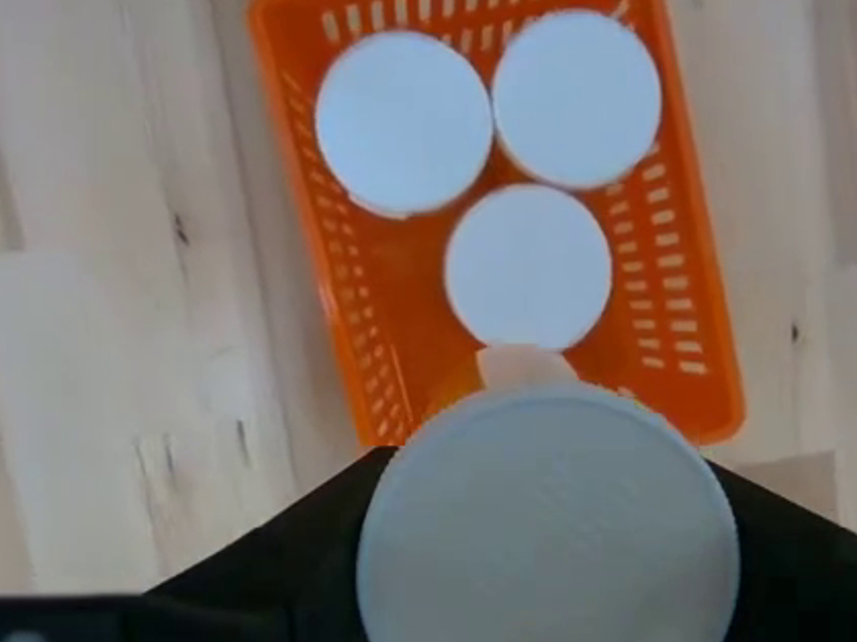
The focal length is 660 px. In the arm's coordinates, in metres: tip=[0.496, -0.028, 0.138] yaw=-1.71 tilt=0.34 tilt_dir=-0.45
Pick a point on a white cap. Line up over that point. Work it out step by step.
White cap: at (547, 557)
Spot straight below the gripper: (536, 478)
Offset right in the image ≈ -0.005 m
Offset up in the image ≈ -0.003 m
Image right, in the arm's axes = (cos(yaw), sin(yaw)) = (cos(-1.71), sin(-1.71)) = (-0.139, -0.990)
Image up, in the arm's axes = (-sin(yaw), cos(yaw)) = (0.990, -0.139)
Move = offset right × image right + offset up × image up = -0.005 × (-0.139, -0.990) + (-0.003) × (0.990, -0.139) = (-0.002, 0.005) m
New position = tip + move = (0.496, -0.028) + (-0.002, 0.005) = (0.494, -0.023) m
Length of the move = √((-0.002)² + 0.005²) = 0.005 m
Lined up to begin with (within 0.02 m)? 0.005 < 0.02, so yes
